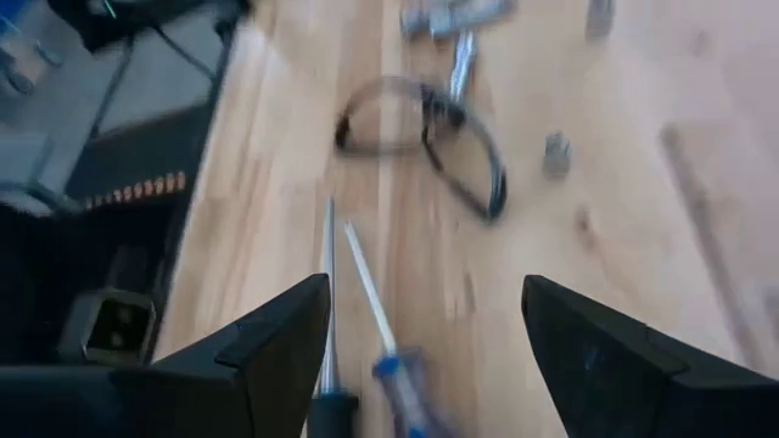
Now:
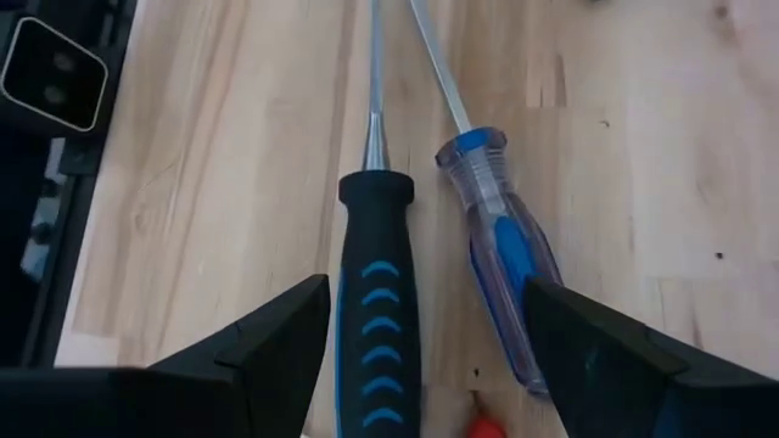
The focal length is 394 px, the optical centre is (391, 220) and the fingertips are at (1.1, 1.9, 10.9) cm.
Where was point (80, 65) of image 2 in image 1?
[136, 313]
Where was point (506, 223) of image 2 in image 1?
[419, 432]
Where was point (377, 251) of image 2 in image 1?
out of view
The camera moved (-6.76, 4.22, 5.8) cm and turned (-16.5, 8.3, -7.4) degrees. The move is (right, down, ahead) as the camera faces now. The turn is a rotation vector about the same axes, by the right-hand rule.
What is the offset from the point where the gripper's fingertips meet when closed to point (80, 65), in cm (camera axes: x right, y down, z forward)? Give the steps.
Match in image 1: (136, 313)
Lens distortion: small
Without the rotation = (136, 313) rotated by (16.5, -8.3, 7.4) degrees = (47, 161)
Disparity in y = 161 - 65 = 96 px
Pixels from centre = 161 - 220 = -59 px
Depth = (focal length * move down - pixels from centre * move ahead) / disparity = (394 * 4.22 - (-59) * 5.8) / 96 = (1662.68 - (-342.2)) / 96 = 2004.88 / 96 = 20.9 cm
Right of the camera: about -16.7 cm
Down from the camera: about -8.4 cm
From the fingertips = (right, down, depth) - fingertips = (-16.7, -8.4, 20.9) - (1.1, 1.9, 10.9) = (-17.8, -10.3, 10.0) cm
Between the fingers? no
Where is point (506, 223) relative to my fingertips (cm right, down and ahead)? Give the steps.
Match in image 1: (419, 432)
Lens distortion: small
Without the rotation = (419, 432) rotated by (16.5, -8.3, 7.4) degrees = (344, 301)
Disparity in x = 344 - 506 = -162 px
Pixels from centre = 344 - 391 = -47 px
Depth = (focal length * move right - pixels from centre * move ahead) / disparity = (394 * (-6.76) - (-47) * 5.8) / (-162) = (-2663.44 - (-272.6)) / (-162) = -2390.84 / (-162) = 14.8 cm
Right of the camera = (x - centre x) * depth / focal length = (506 - 391) * 14.8 / 394 = 4.3 cm
Down from the camera = (y - centre y) * depth / focal length = (223 - 220) * 14.8 / 394 = 0.1 cm
From the fingertips = (right, down, depth) - fingertips = (4.3, 0.1, 14.8) - (1.1, 1.9, 10.9) = (3.2, -1.8, 3.9) cm
Between the fingers? no
